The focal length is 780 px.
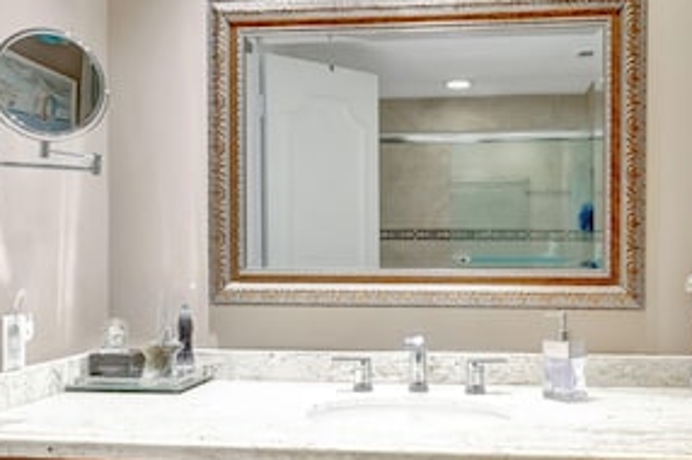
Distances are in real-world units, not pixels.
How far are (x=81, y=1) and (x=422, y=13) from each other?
0.89 meters

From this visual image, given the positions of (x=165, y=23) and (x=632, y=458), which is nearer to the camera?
(x=632, y=458)

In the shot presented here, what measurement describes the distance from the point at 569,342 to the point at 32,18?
1492 millimetres

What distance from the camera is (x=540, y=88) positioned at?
2.08m

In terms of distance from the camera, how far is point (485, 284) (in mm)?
2071

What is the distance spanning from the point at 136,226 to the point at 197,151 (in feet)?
0.89

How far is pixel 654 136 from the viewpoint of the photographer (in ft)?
6.58

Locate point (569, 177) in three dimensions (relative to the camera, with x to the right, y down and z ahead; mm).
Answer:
(590, -132, 2040)

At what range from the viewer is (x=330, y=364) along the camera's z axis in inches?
83.1

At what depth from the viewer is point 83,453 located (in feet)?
4.77

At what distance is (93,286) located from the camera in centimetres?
218

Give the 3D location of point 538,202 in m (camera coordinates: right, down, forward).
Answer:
(0.51, -0.07, 2.05)

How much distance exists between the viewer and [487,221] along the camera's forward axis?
2.07m

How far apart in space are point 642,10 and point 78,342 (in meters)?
1.69

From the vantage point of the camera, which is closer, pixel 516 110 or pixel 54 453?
pixel 54 453

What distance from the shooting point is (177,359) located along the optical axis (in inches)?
82.4

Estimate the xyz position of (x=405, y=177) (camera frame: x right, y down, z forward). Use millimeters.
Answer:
(165, -134, 2131)

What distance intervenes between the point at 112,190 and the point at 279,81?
56 cm

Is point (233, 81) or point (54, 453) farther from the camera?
point (233, 81)

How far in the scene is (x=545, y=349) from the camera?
6.21 ft

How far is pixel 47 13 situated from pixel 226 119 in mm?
492
